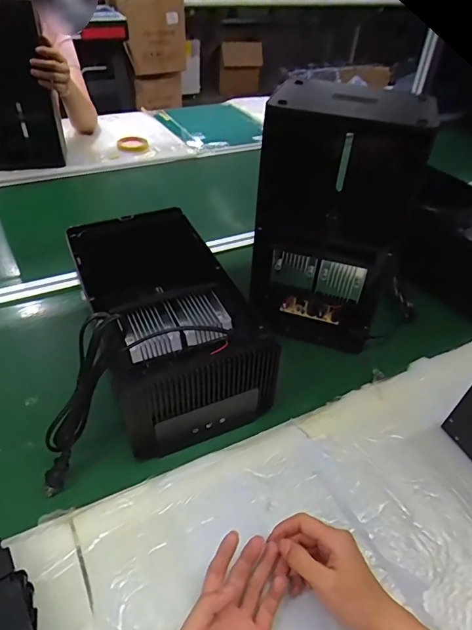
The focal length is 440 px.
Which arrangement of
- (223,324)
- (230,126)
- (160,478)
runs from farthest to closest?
(230,126), (223,324), (160,478)

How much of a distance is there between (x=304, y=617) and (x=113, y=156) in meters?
1.143

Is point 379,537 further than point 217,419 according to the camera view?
No

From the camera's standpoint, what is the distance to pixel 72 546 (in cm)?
45.5

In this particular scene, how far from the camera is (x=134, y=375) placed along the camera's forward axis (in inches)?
20.74

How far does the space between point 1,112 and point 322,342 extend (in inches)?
36.67

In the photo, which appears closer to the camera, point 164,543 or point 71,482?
point 164,543

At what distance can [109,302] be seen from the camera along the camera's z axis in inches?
26.46

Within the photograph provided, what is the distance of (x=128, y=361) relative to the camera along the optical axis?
0.533m

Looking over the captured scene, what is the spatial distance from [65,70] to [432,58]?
3.621 ft

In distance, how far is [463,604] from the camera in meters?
0.439

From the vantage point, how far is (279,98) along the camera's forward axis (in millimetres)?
516

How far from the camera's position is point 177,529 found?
476mm

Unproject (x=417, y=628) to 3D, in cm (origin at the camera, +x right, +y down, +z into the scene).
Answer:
(16.0, 27.5, 38.4)

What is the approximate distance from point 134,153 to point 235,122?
0.493 meters

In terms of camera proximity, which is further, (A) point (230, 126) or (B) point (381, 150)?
(A) point (230, 126)

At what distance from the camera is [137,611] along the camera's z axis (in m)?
0.420

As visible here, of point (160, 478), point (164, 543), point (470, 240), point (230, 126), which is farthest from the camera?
point (230, 126)

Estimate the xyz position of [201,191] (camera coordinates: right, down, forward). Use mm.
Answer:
(-84, -301, 1067)

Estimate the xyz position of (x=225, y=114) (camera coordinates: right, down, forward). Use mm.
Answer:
(-37, -722, 1577)

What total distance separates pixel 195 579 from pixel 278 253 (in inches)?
16.90

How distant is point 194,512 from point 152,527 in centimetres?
4.8

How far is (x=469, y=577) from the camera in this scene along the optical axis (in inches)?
17.97
